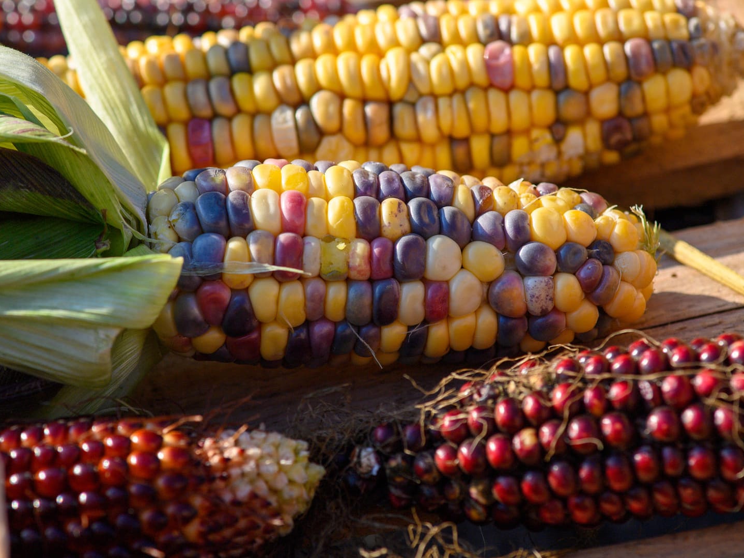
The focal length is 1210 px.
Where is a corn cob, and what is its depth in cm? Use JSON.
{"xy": [390, 263], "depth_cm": 31.3}
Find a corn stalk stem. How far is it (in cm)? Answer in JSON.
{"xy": [740, 284], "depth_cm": 35.7}
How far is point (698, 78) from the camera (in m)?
0.407
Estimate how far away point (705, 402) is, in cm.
27.8
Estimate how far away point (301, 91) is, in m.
0.400
